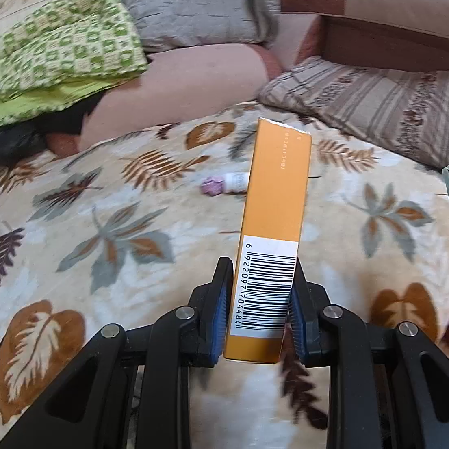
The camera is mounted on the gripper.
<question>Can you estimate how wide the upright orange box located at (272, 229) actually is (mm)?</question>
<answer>23</answer>
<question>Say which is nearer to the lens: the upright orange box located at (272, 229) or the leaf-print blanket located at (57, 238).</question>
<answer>upright orange box</answer>
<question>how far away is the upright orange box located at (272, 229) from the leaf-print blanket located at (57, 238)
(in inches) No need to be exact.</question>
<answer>13</answer>
